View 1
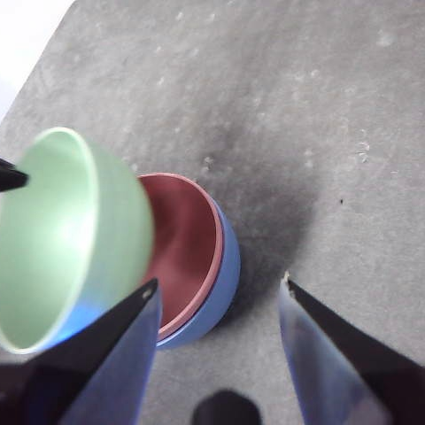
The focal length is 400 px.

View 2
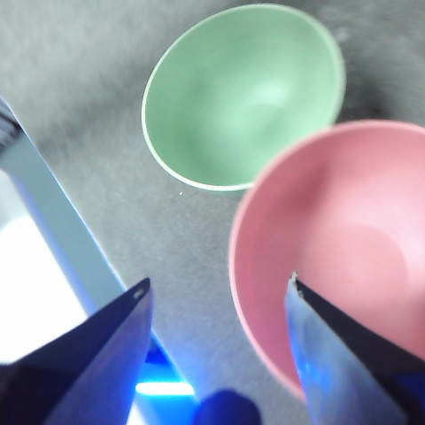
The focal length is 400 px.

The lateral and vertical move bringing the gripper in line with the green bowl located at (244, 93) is 0.02 m right and 0.04 m up.
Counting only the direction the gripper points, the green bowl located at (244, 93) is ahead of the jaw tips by 0.25 m.
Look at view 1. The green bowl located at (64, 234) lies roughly 0.24 m from the fingertips.
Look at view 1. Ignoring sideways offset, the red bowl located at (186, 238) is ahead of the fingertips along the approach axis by 0.25 m.
